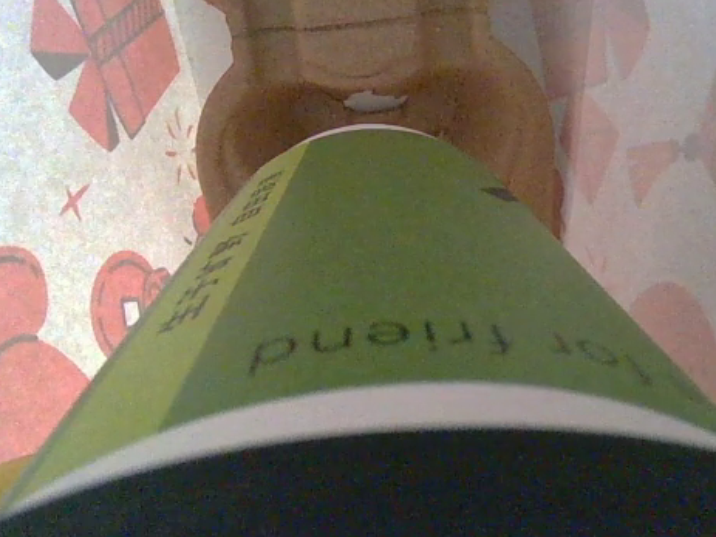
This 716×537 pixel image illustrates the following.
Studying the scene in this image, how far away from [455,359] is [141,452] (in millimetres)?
23

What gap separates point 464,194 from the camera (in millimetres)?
80

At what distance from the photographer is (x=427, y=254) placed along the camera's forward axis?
0.06 metres

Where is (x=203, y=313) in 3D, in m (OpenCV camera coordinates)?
(-0.014, 0.004, 0.059)

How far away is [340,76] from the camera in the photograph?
16.6cm

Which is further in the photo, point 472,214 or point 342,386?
point 472,214

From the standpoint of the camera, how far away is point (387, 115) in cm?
17.3

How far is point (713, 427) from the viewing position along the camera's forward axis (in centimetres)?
4.8

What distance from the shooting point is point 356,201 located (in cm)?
7.6

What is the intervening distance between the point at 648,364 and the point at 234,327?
0.04 m

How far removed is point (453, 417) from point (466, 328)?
0.01 meters

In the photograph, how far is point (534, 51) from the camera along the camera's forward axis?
188 mm

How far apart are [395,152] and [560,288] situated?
39mm

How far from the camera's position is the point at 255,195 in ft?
0.29

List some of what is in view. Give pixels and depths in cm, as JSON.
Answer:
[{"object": "takeout coffee", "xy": [373, 276], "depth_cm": 5.9}]

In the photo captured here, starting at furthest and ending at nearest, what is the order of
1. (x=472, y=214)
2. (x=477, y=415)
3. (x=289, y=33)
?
(x=289, y=33)
(x=472, y=214)
(x=477, y=415)

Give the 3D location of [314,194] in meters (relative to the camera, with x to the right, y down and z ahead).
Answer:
(-0.006, -0.010, 0.080)

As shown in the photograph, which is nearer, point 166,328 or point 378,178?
point 166,328
